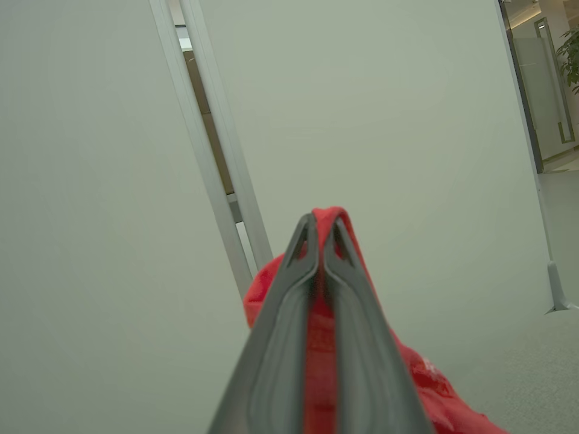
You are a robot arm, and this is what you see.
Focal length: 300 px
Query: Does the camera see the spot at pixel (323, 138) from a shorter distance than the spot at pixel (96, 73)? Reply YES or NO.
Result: NO.
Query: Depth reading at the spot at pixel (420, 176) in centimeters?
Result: 75.0cm.
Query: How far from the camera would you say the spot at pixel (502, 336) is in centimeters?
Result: 85.0cm.
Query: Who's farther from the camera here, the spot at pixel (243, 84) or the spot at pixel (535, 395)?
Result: The spot at pixel (243, 84).
